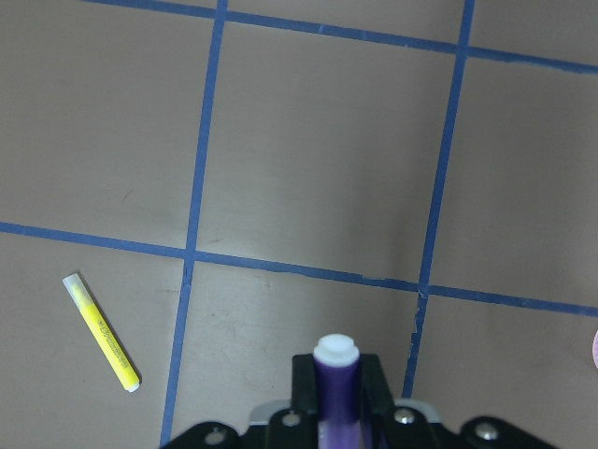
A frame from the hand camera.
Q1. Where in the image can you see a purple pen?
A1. <337, 375>

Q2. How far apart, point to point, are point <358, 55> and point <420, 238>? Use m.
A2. 0.192

